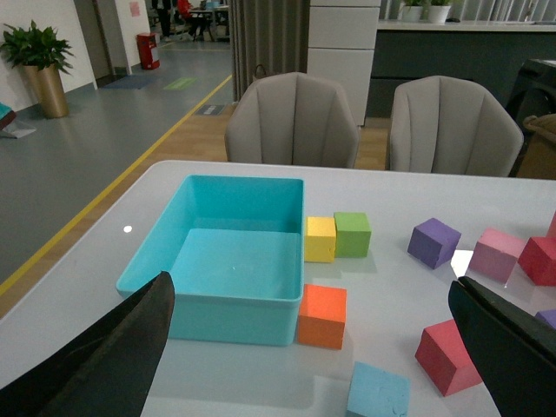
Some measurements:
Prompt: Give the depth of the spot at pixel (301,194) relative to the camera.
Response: The spot at pixel (301,194) has a depth from the camera of 26.6 inches.

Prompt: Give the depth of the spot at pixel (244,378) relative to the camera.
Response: The spot at pixel (244,378) has a depth from the camera of 17.2 inches.

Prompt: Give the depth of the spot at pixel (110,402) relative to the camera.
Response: The spot at pixel (110,402) has a depth from the camera of 2.8 inches.

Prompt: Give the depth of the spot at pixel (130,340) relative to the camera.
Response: The spot at pixel (130,340) has a depth from the camera of 3.0 inches.

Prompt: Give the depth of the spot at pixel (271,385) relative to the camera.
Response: The spot at pixel (271,385) has a depth from the camera of 16.9 inches.

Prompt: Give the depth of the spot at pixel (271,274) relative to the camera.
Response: The spot at pixel (271,274) has a depth from the camera of 23.3 inches.

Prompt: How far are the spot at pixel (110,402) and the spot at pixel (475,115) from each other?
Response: As the crow flies, the spot at pixel (110,402) to the spot at pixel (475,115) is 49.2 inches.

